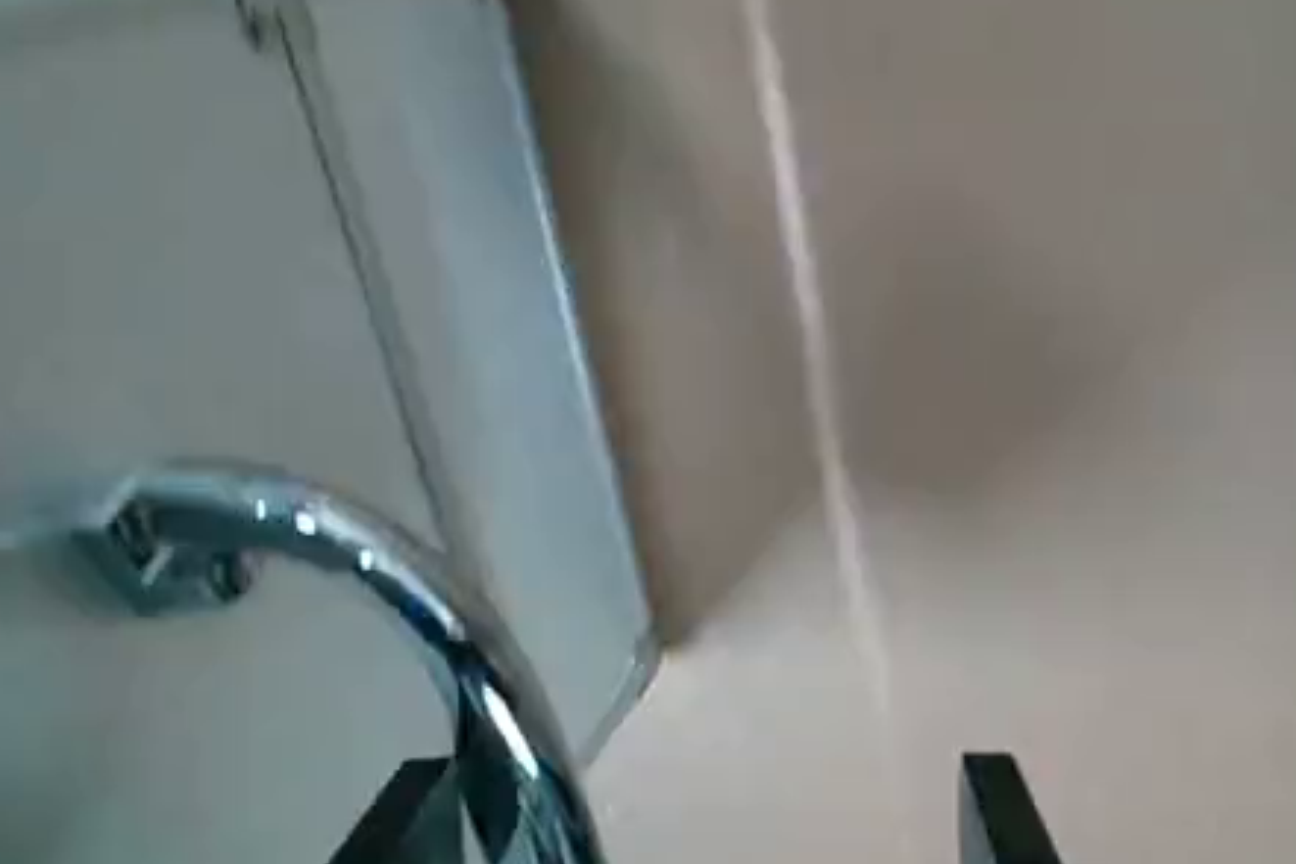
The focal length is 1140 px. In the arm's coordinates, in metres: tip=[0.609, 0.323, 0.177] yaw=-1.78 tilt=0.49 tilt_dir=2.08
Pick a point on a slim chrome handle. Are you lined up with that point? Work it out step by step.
Slim chrome handle: at (192, 521)
Spot straight below the gripper: (991, 337)
Error right in the image ≈ -0.073 m
Error up in the image ≈ 0.034 m (as if seen from straight overhead; perspective puts the point's pixel below the landing spot)
Image right, in the arm's axes = (cos(yaw), sin(yaw)) = (cos(-1.78), sin(-1.78)) = (-0.208, -0.978)
Image up, in the arm's axes = (-sin(yaw), cos(yaw)) = (0.978, -0.208)
Move = error right * image right + error up * image up = -0.073 * (-0.208, -0.978) + 0.034 * (0.978, -0.208) = (0.048, 0.064) m
Target = tip + move = (0.609, 0.323) + (0.048, 0.064) = (0.657, 0.387) m
Distance to move = sqrt(0.048^2 + 0.064^2) = 0.080 m
Lined up (within 0.02 m)? 0.080 >= 0.02, so no
